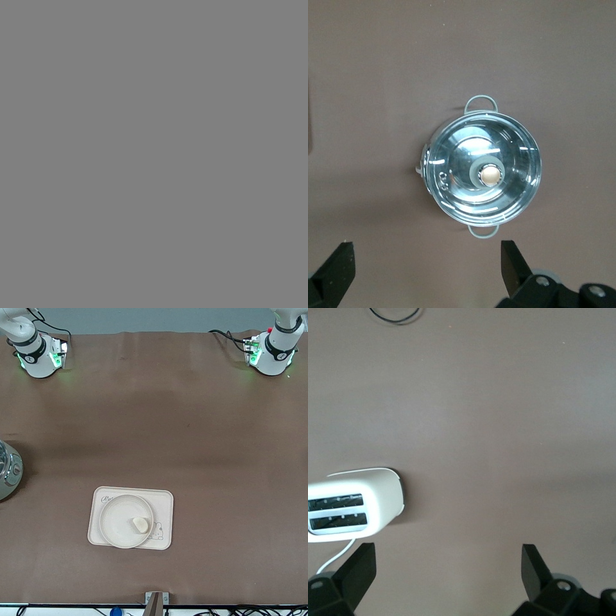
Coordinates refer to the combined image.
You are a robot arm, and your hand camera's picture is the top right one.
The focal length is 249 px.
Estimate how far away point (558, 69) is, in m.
0.631
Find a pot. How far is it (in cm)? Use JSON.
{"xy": [484, 168], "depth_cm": 46.9}
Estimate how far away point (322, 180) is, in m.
0.629
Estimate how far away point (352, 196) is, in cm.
63.9
